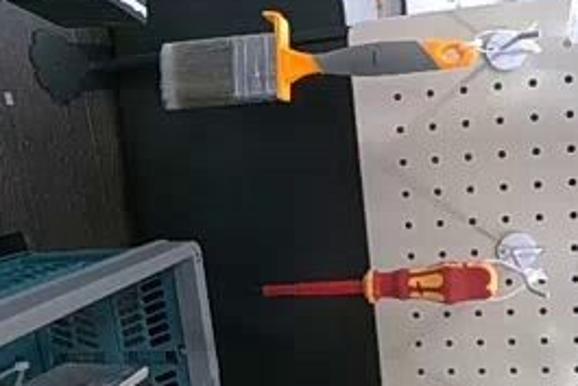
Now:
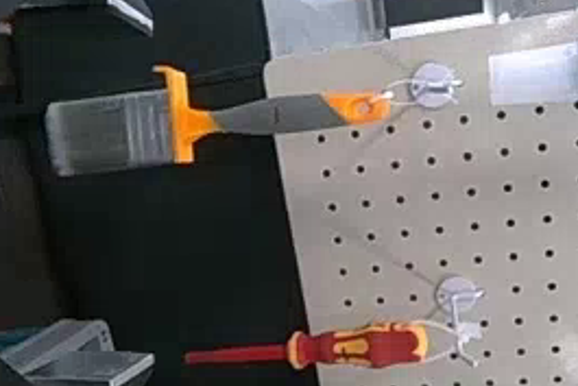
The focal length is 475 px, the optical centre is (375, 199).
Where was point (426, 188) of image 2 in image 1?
[493, 147]
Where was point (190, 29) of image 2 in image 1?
[272, 0]
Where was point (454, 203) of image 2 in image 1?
[519, 162]
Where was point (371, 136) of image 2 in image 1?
[445, 95]
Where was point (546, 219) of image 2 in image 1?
out of view
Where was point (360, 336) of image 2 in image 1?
[435, 272]
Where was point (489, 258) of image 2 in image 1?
[550, 216]
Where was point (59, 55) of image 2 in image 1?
[152, 18]
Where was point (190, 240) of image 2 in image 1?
[262, 193]
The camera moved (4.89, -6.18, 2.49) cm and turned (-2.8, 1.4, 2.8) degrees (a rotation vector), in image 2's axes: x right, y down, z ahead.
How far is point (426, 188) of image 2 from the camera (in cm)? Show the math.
In image 1: (493, 147)
Lens distortion: small
With the camera's turn undone = (493, 147) rotated by (2.8, -1.4, -2.8) degrees = (478, 118)
Disparity in y = 118 - 188 = -70 px
Pixels from centre = 118 - 199 = -81 px
Depth = (focal length × move down - pixels from centre × move ahead) / disparity = (475 × (-6.18) - (-81) × 2.49) / (-70) = (-2935.5 - (-201.69)) / (-70) = -2733.81 / (-70) = 39.1 cm
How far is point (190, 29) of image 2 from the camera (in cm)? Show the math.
In image 1: (272, 0)
Lens distortion: small
With the camera's turn undone = (272, 0) rotated by (2.8, -1.4, -2.8) degrees = (247, -23)
Disparity in x = 247 - 190 = 57 px
Pixels from centre = 247 - 375 = -128 px
Depth = (focal length × move right - pixels from centre × move ahead) / disparity = (475 × 4.89 - (-128) × 2.49) / 57 = (2322.75 - (-318.72)) / 57 = 2641.47 / 57 = 46.3 cm
